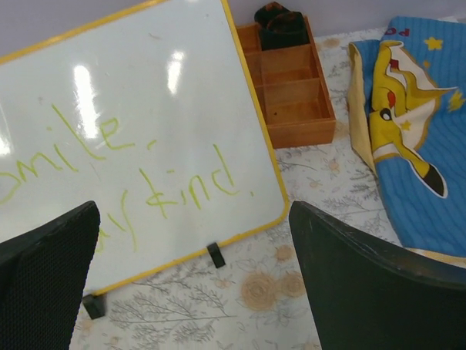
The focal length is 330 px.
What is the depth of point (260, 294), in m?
0.384
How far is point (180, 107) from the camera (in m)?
0.352
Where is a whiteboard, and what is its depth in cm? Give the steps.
Pixel: (108, 118)
Endpoints: (52, 37), (143, 274)
Apparent size = sqrt((143 - 52)^2 + (274 - 37)^2) = 254 px
True size: about 27.4 cm
Depth = focal length * true size / apparent size = 330 * 27.4 / 254 = 35.6 cm
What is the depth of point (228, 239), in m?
0.397
